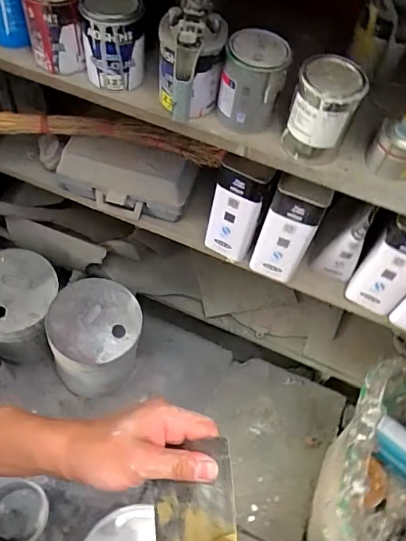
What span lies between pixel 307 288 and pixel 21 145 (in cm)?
81.4

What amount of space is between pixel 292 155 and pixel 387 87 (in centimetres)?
28.1

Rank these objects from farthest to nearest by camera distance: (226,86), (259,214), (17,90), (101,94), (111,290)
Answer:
(111,290) > (17,90) > (259,214) > (101,94) > (226,86)

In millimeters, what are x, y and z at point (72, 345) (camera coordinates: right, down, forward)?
(-351, 201, 1181)

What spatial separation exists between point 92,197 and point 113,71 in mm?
380

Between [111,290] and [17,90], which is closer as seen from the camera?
[17,90]

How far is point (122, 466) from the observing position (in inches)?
12.26

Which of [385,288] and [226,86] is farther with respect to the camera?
[385,288]

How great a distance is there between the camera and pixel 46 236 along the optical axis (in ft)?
4.403

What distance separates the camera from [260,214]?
0.908 metres

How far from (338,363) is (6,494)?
3.388 feet

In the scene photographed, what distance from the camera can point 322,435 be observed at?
1.388m

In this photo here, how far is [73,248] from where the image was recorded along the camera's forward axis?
1.338m

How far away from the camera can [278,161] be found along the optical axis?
2.505 feet

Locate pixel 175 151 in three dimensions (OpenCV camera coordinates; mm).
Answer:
(-64, -276, 1008)

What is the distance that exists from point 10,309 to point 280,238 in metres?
0.774

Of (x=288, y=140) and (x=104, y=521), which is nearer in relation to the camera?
(x=288, y=140)

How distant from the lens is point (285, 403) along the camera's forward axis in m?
1.472

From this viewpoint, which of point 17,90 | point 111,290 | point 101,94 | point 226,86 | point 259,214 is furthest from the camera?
point 111,290

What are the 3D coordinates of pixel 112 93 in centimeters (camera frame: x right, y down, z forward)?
(-16.0, -31.2, 76.5)

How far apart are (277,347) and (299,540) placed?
535 mm

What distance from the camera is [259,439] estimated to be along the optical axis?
141.6 centimetres

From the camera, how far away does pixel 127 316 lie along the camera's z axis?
126.7 centimetres
